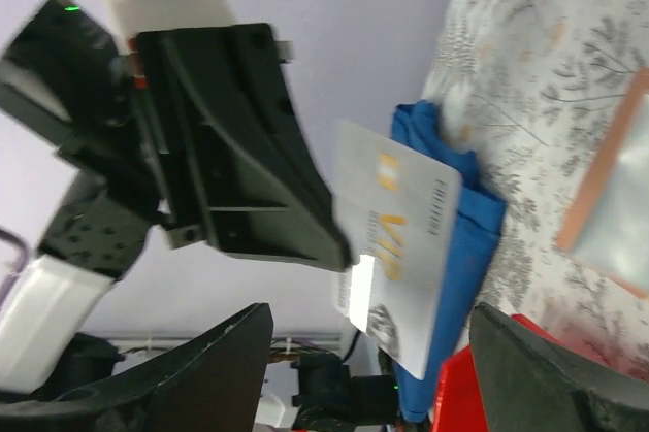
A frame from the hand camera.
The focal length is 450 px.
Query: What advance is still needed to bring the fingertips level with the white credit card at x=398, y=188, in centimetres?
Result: 2.4 cm.
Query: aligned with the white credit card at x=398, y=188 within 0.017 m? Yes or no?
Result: No.
